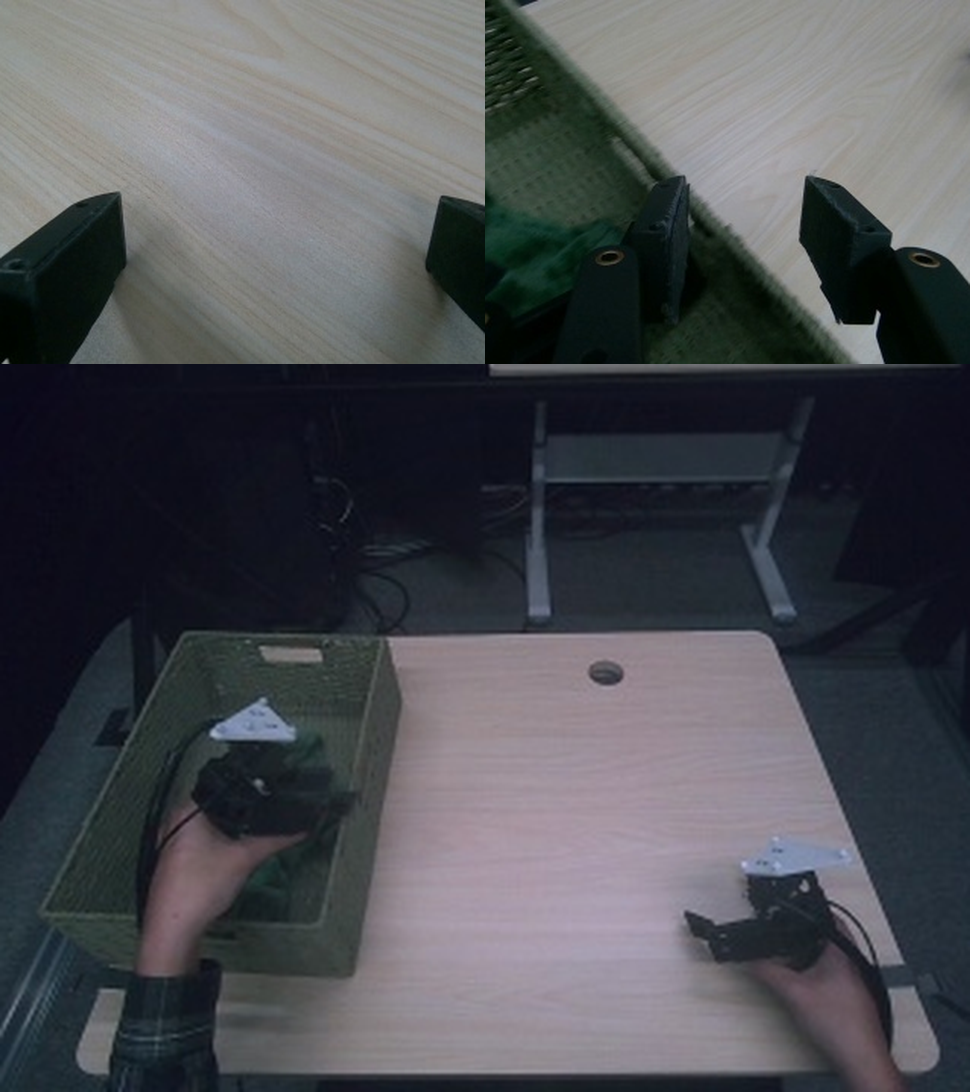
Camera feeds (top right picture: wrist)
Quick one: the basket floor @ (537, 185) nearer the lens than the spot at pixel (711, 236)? No.
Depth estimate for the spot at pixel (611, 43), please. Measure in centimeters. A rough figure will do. 36 cm.
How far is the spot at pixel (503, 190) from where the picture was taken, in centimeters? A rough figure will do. 26 cm.
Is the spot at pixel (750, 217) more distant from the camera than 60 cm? No.
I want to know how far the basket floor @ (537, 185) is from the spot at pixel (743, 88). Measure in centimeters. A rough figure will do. 21 cm.
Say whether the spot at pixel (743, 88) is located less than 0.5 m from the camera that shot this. Yes.
